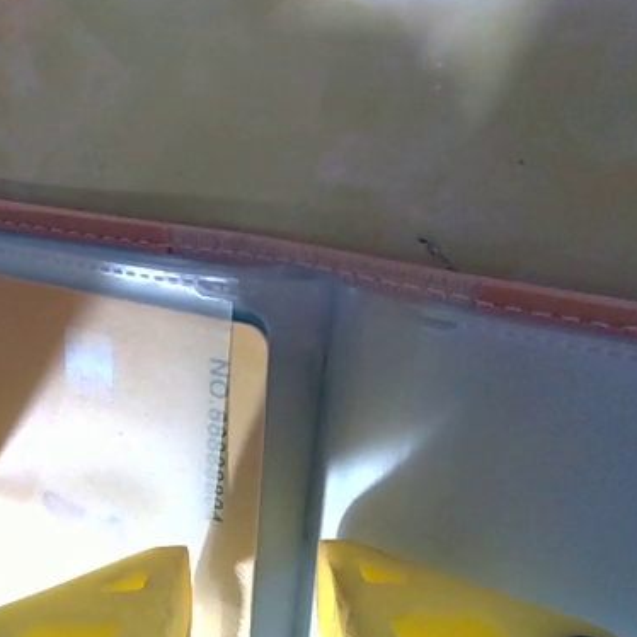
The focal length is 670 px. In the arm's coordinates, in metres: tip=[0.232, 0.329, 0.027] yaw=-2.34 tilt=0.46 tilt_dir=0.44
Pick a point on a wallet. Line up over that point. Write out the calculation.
Wallet: at (242, 399)
Spot straight below the gripper: (266, 558)
Gap right in the picture: about -0.002 m
Gap up in the picture: about 0.025 m
Picture right, in the arm's axes = (cos(yaw), sin(yaw)) = (cos(-2.34), sin(-2.34)) = (-0.696, -0.718)
Picture up, in the arm's axes = (-sin(yaw), cos(yaw)) = (0.718, -0.696)
Move = gap right * picture right + gap up * picture up = -0.002 * (-0.696, -0.718) + 0.025 * (0.718, -0.696) = (0.019, -0.016) m
Target = tip + move = (0.232, 0.329) + (0.019, -0.016) = (0.251, 0.313) m
Length of the move = sqrt(0.019^2 + (-0.016)^2) = 0.025 m
Lined up before the move (within 0.02 m)? 0.025 >= 0.02, so no
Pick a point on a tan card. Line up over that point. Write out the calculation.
Tan card: at (113, 435)
Spot straight below the gripper: (266, 558)
Gap right in the picture: about -0.024 m
Gap up in the picture: about 0.016 m
Picture right, in the arm's axes = (cos(yaw), sin(yaw)) = (cos(-2.34), sin(-2.34)) = (-0.696, -0.718)
Picture up, in the arm's axes = (-sin(yaw), cos(yaw)) = (0.718, -0.696)
Move = gap right * picture right + gap up * picture up = -0.024 * (-0.696, -0.718) + 0.016 * (0.718, -0.696) = (0.028, 0.006) m
Target = tip + move = (0.232, 0.329) + (0.028, 0.006) = (0.260, 0.335) m
Length of the move = sqrt(0.028^2 + 0.006^2) = 0.029 m
Lined up before the move (within 0.02 m)? 0.029 >= 0.02, so no
